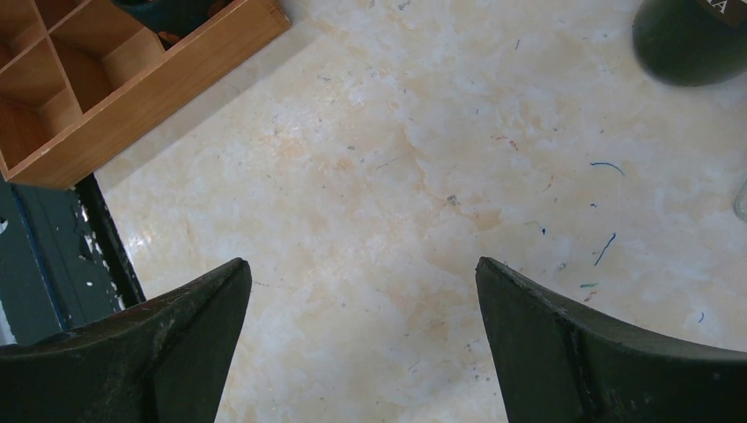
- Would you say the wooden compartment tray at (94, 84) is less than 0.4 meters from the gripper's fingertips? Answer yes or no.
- Yes.
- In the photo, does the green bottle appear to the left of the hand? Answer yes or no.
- No.
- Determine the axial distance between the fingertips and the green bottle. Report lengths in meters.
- About 0.121 meters.
